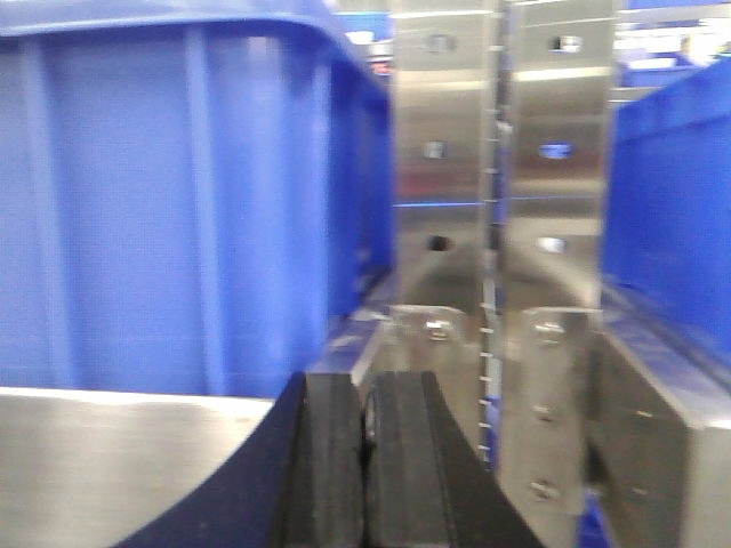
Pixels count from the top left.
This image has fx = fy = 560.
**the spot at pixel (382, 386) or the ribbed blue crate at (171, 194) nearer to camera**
The spot at pixel (382, 386)

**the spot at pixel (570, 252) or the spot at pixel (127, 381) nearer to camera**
The spot at pixel (127, 381)

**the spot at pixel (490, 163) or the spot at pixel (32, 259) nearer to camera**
The spot at pixel (32, 259)

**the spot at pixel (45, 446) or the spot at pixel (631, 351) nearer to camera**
The spot at pixel (45, 446)

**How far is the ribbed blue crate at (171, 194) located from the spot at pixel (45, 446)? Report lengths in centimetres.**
About 10.7 cm

